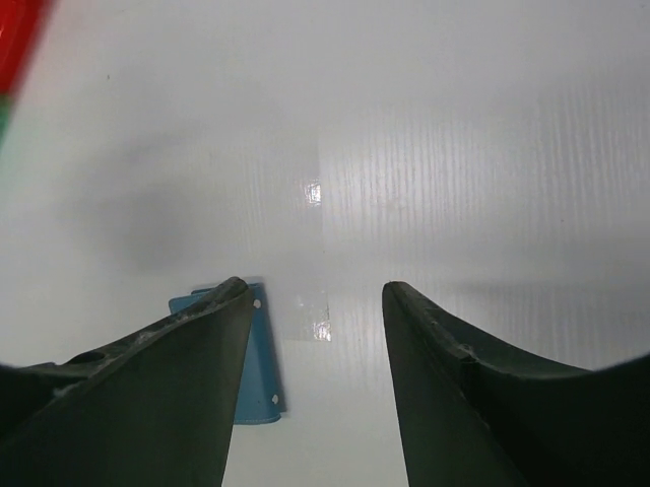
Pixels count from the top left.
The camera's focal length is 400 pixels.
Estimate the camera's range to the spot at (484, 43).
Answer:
Estimated at 9.1 inches.
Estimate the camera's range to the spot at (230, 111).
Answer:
Estimated at 12.3 inches.
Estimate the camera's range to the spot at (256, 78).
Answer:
Estimated at 11.9 inches.
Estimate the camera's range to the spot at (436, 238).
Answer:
Estimated at 9.8 inches.
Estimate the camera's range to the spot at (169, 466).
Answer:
Estimated at 3.0 inches.
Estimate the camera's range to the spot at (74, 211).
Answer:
Estimated at 15.9 inches.
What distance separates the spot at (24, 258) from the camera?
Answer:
It's roughly 17.6 inches from the lens.
